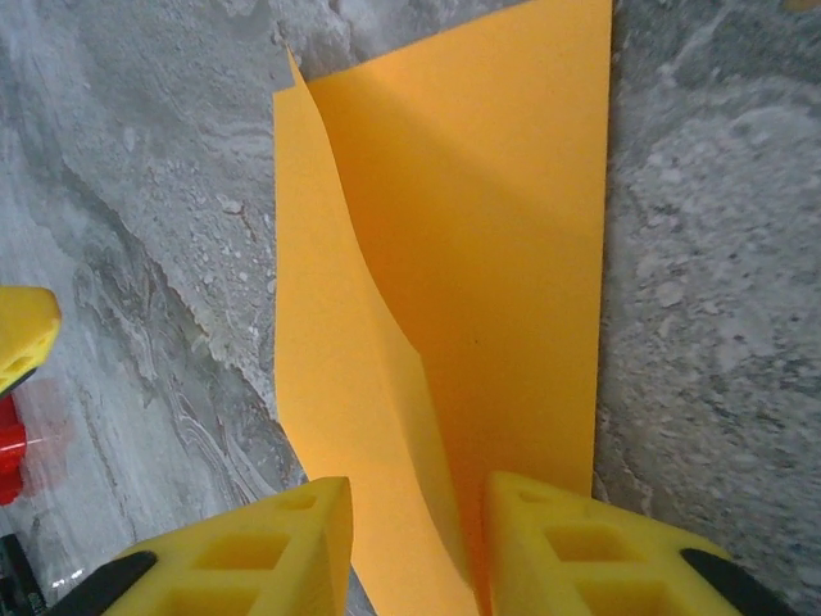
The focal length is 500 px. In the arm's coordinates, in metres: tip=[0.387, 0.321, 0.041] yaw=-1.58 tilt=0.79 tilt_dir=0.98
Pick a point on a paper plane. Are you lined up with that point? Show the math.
Paper plane: pixel (513, 257)
Where the gripper would land if lowered straight down: (476, 468)
Offset right in the picture ≈ 0.011 m
Offset up in the picture ≈ 0.045 m
Picture right, in the arm's axes = (cos(yaw), sin(yaw)) = (cos(-1.58), sin(-1.58)) = (-0.009, -1.000)
Picture up, in the arm's axes = (-sin(yaw), cos(yaw)) = (1.000, -0.009)
Move = offset right × picture right + offset up × picture up = 0.011 × (-0.009, -1.000) + 0.045 × (1.000, -0.009) = (0.045, -0.011) m
Target = tip + move = (0.387, 0.321) + (0.045, -0.011) = (0.432, 0.310) m
Distance to move = √(0.045² + (-0.011)²) = 0.046 m
Lined up (within 0.02 m)? 0.046 ≥ 0.02, so no
